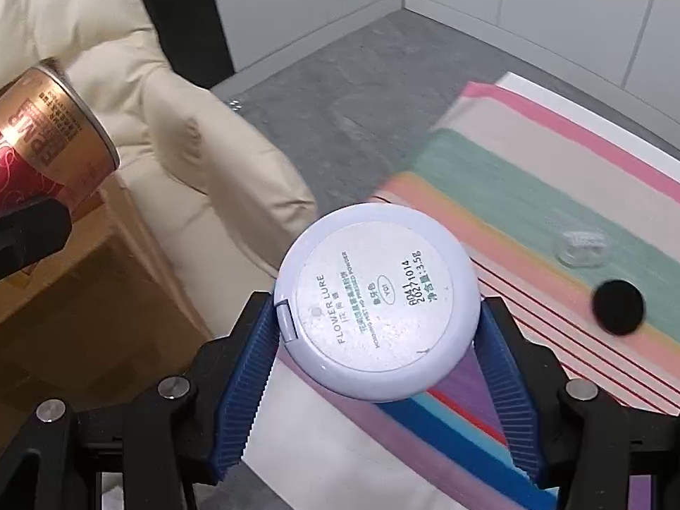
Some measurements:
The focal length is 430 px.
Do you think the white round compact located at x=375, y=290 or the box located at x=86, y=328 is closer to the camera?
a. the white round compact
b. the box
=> a
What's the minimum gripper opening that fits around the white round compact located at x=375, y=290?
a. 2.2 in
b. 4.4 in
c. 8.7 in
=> a
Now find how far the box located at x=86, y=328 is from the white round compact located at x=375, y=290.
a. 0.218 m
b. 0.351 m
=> a
